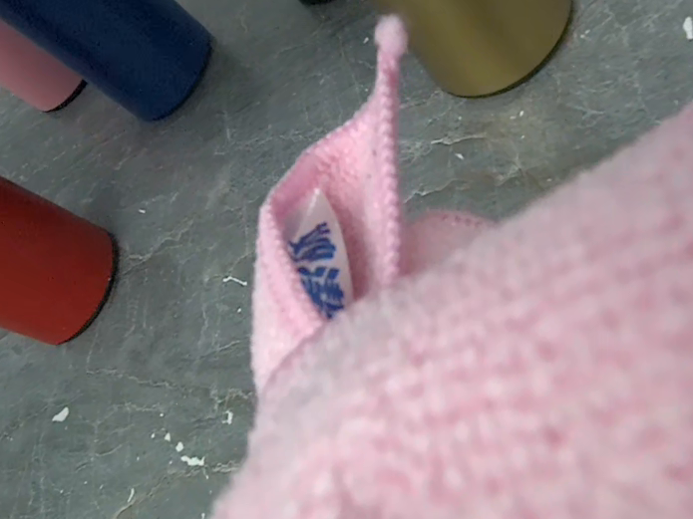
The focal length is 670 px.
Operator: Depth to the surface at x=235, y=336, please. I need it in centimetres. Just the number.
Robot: 29.6
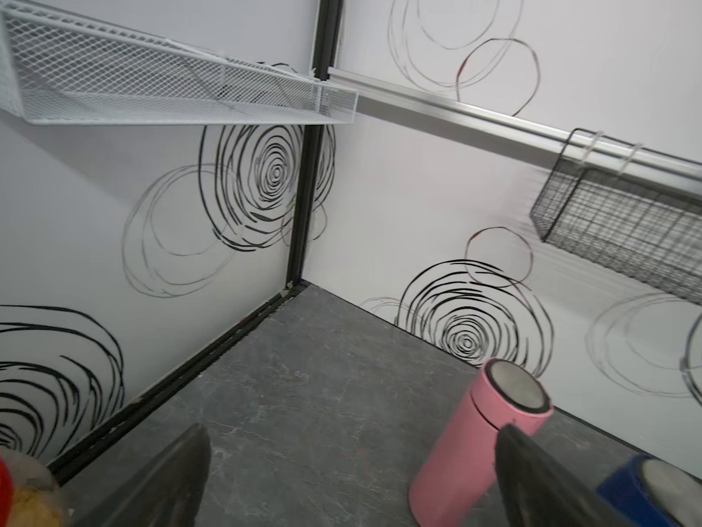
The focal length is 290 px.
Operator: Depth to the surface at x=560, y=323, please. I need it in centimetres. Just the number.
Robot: 55.8
